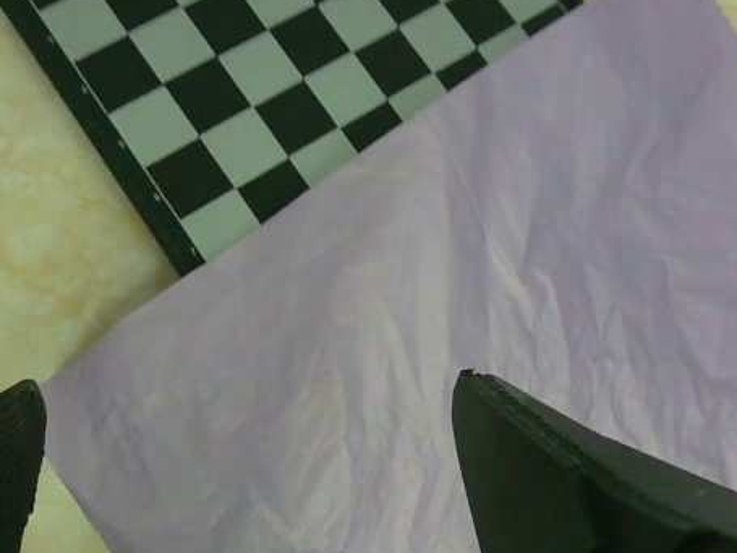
Depth reading at point (582, 297)? No need to be exact. Don't use digits.
=> forty-two centimetres
Say which is nearer to the lens: point (23, 263) or point (731, 4).
=> point (23, 263)
quick check: point (157, 240) or point (692, 245) closer to cam?
=> point (157, 240)
How far into the scene is point (328, 46), counting from the camera? No need to be exact. Don't use digits.
=> forty-one centimetres
Is point (485, 216) less than 18 centimetres out from the lens?
=> no
